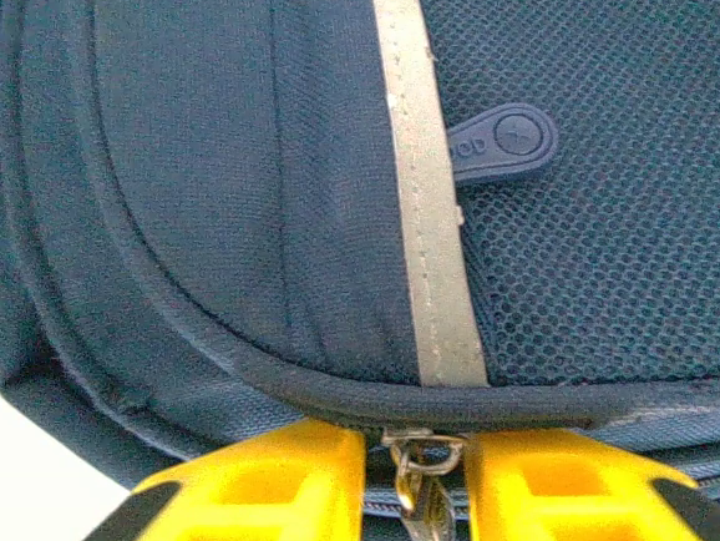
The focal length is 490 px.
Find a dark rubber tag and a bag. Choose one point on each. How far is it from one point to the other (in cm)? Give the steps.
Dark rubber tag: pixel (502, 145), depth ~ 9.3 cm
Bag: pixel (239, 257), depth ~ 9.6 cm
Difference across the image ~ 5.5 cm
Depth difference = 9.6 - 9.3 = 0.3 cm
Distance = sqrt(difference across the image**2 + depth difference**2) = sqrt(5.5**2 + 0.3**2) = 5.5 cm
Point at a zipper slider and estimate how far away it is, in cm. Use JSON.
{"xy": [425, 456], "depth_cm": 8.4}
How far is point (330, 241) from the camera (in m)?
0.09
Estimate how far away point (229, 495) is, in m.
0.07
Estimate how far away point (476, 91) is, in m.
0.10
